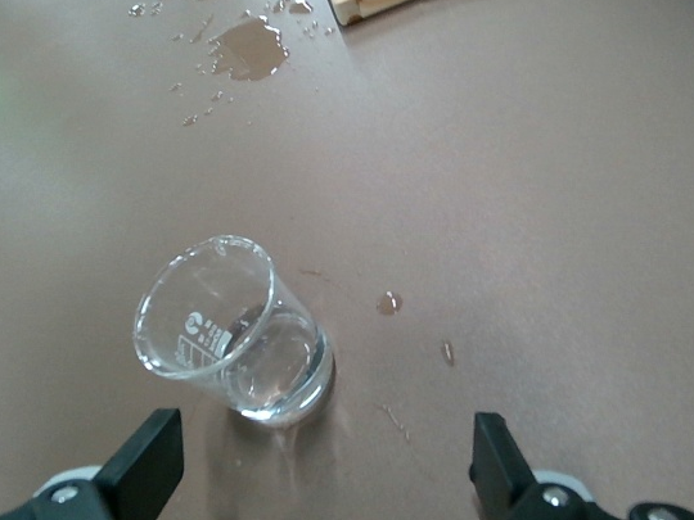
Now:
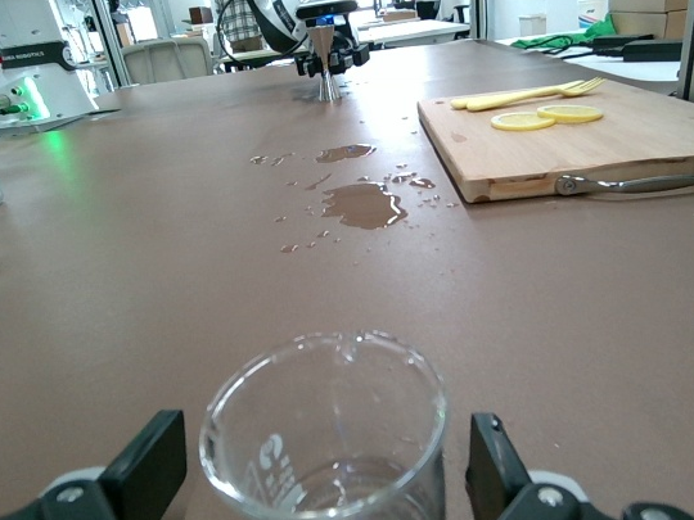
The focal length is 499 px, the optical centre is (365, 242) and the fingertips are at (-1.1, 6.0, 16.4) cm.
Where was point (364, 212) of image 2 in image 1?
[250, 60]
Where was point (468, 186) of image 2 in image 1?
[338, 9]
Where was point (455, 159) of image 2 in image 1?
out of view
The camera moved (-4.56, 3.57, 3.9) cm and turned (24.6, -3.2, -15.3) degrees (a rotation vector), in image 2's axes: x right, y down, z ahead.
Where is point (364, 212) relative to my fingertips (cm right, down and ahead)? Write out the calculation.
Match in image 1: (250, 60)
Lens distortion: small
Without the rotation = (250, 60) rotated by (-24.6, 3.2, 15.3) degrees = (306, 262)
Disparity in x = 306 − 364 = -58 px
Pixels from centre = 306 − 365 = -59 px
Depth = (focal length × move right − pixels from centre × move ahead) / disparity = (499 × (-4.56) − (-59) × 3.9) / (-58) = (-2275.44 − (-230.1)) / (-58) = -2045.34 / (-58) = 35.3 cm
Right of the camera = (x − centre x) × depth / focal length = (364 − 365) × 35.3 / 499 = -0.1 cm
Down from the camera = (y − centre y) × depth / focal length = (212 − 242) × 35.3 / 499 = -2.1 cm
Offset = (right, down, depth) − fingertips = (-0.1, -2.1, 35.3) − (-1.1, 6.0, 16.4) = (1.0, -8.1, 18.9) cm
Is that point where the fingertips would close? no
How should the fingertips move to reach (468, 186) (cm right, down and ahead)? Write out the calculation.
Match in image 1: (338, 9)
Lens distortion: small
Without the rotation = (338, 9) rotated by (-24.6, 3.2, 15.3) degrees = (397, 240)
Disparity in x = 397 − 468 = -71 px
Pixels from centre = 397 − 365 = 32 px
Depth = (focal length × move right − pixels from centre × move ahead) / disparity = (499 × (-4.56) − 32 × 3.9) / (-71) = (-2275.44 − 124.8) / (-71) = -2400.24 / (-71) = 33.8 cm
Right of the camera = (x − centre x) × depth / focal length = (468 − 365) × 33.8 / 499 = 7.0 cm
Down from the camera = (y − centre y) × depth / focal length = (186 − 242) × 33.8 / 499 = -3.8 cm
Offset = (right, down, depth) − fingertips = (7.0, -3.8, 33.8) − (-1.1, 6.0, 16.4) = (8.1, -9.8, 17.4) cm
Is that point where the fingertips would close? no
